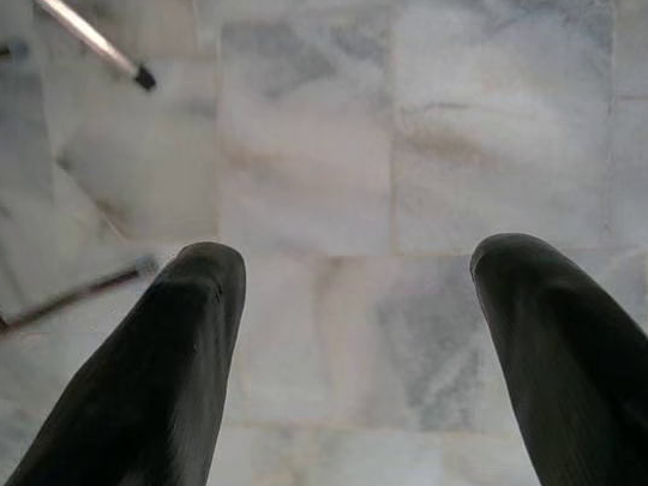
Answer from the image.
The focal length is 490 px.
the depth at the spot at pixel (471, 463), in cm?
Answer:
68.1 centimetres
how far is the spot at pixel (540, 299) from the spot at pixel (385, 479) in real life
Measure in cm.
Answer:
72.7 centimetres
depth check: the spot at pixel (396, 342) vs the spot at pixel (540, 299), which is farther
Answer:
the spot at pixel (396, 342)
